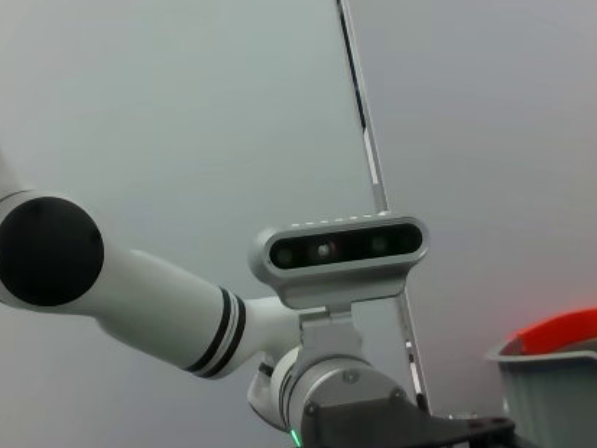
Input: Where along the depth axis is the spot at pixel x=275, y=5, counting from the camera? Roughly is fine. Reply in plain English.
Output: Around 74 centimeters.
Input: How far off is the spot at pixel x=57, y=444 from the spot at pixel x=91, y=380? Roughly is fine. Reply in plain English.
Output: ~7 centimeters
Input: What distance separates the spot at pixel x=200, y=72 from the camera? Roughly is fine. Reply in plain English.
Output: Roughly 75 centimeters from the viewpoint.
Input: Give me the depth of the spot at pixel x=112, y=347. Roughly is fine. Reply in plain English.
Output: 76 centimeters.
Input: How much distance separates the camera from the spot at pixel x=544, y=331? Roughly is fine. Reply in plain English.
Output: 68 centimeters from the camera.
Input: Compute the depth of the spot at pixel x=57, y=444 in camera coordinates. Roughly is fine. Reply in plain English.
Output: About 77 centimeters from the camera.
Input: Quick one: depth of the spot at pixel x=524, y=273? Roughly is fine. Reply in plain English.
Output: It's roughly 73 centimeters from the lens.
Input: Give the 3D distance separating the spot at pixel x=544, y=331 and the spot at pixel x=112, y=347. Roughly is fine. Reply in plain English.
Output: About 36 centimeters apart.
